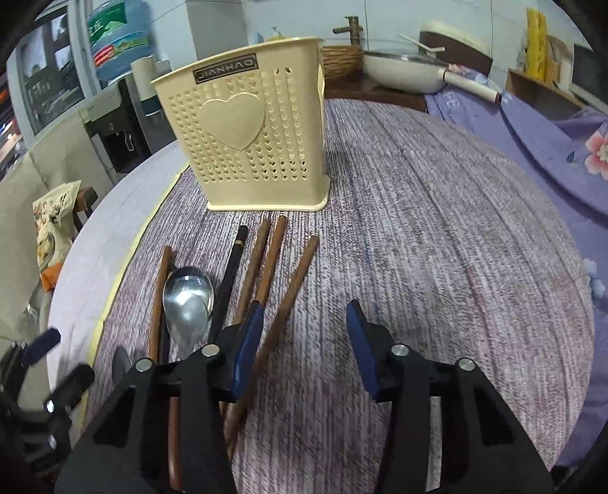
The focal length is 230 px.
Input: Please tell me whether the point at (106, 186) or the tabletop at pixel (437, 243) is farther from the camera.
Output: The point at (106, 186)
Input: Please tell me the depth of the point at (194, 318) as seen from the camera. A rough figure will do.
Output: 0.15 m
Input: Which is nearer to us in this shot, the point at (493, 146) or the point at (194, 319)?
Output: The point at (194, 319)
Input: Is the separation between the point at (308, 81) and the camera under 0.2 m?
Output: Yes
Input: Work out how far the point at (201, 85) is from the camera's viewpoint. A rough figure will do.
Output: 0.13 m
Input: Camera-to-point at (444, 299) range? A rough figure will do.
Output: 0.15 m
